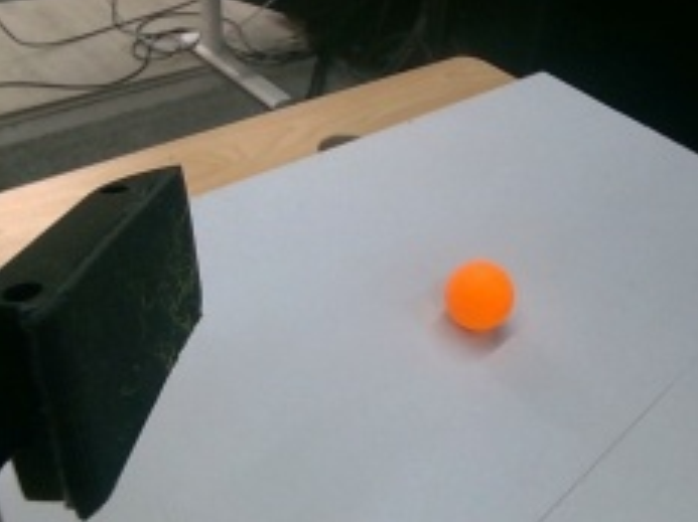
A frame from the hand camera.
please estimate depth for the ball near (478, 297)
Give it in millimetres. No need to be exact. Answer in JSON.
Answer: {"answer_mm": 363}
Let's figure out how wide the ball near (478, 297) is. Give it in millimetres. No need to be exact. Answer in JSON.
Answer: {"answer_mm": 39}
